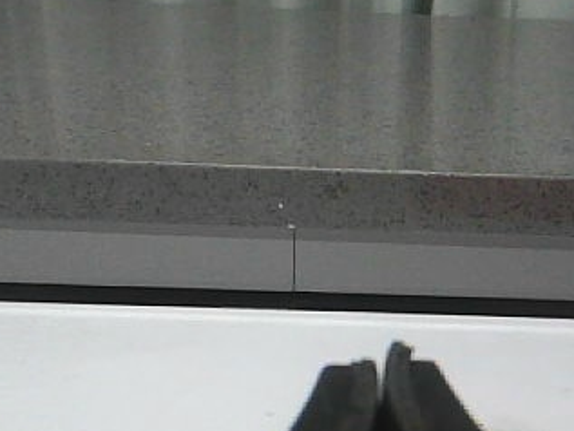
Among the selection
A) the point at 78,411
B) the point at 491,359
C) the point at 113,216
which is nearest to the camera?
the point at 78,411

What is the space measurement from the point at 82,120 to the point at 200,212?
13.4 centimetres

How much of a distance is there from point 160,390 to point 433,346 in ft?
0.53

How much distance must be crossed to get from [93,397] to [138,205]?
0.13m

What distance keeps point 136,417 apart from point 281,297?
147mm

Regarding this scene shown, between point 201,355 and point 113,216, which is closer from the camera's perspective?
point 201,355

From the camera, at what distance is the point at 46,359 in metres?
0.52

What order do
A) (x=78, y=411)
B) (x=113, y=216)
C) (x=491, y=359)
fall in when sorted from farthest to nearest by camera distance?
1. (x=113, y=216)
2. (x=491, y=359)
3. (x=78, y=411)

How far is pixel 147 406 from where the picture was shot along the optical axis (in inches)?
18.76

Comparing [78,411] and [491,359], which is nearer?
[78,411]

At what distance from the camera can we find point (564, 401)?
472 millimetres

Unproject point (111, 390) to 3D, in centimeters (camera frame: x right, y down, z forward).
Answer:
(-9.4, 9.4, 49.2)

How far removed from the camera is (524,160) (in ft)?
1.80

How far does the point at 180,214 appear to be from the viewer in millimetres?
557

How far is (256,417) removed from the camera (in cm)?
46.4

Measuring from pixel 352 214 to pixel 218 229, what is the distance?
0.08 meters

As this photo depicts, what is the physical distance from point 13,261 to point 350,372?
19.88 inches

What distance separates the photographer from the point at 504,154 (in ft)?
1.84

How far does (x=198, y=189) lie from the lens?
0.55 m

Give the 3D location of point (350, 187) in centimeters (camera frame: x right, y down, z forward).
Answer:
(3.8, -1.7, 53.7)

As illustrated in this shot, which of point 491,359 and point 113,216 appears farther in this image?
point 113,216

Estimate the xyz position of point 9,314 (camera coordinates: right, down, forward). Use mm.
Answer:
(-171, 61, 575)

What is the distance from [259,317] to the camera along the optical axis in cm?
56.4
